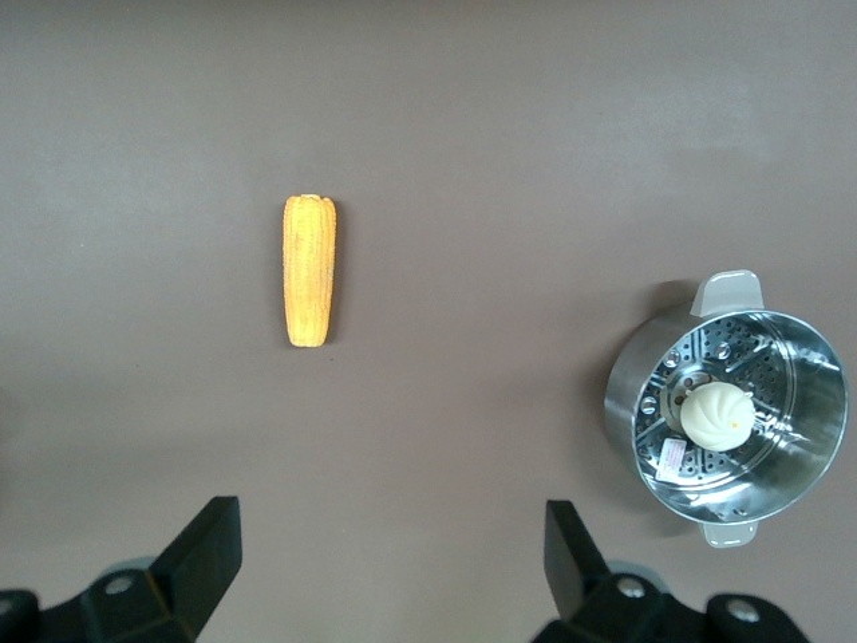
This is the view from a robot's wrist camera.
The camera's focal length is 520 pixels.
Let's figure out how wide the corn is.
4.6cm.
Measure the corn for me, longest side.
15.0cm.
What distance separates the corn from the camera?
49.6cm.
